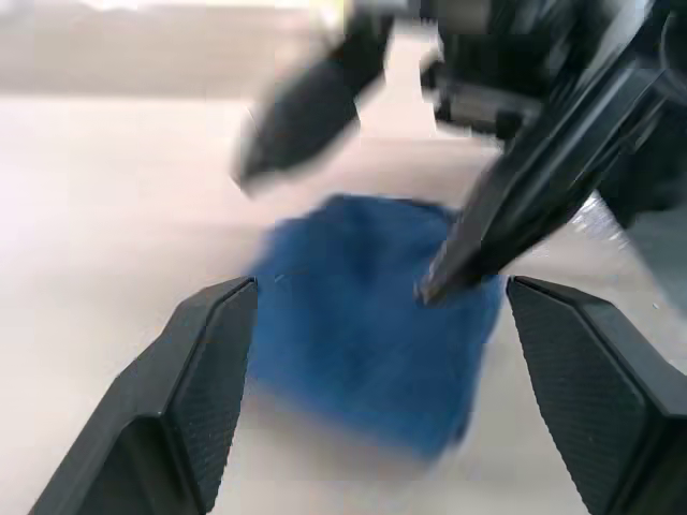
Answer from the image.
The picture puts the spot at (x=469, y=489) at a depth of 0.11 metres.
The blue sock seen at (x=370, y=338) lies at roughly 0.13 metres from the camera.
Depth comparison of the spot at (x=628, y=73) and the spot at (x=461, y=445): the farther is the spot at (x=461, y=445).
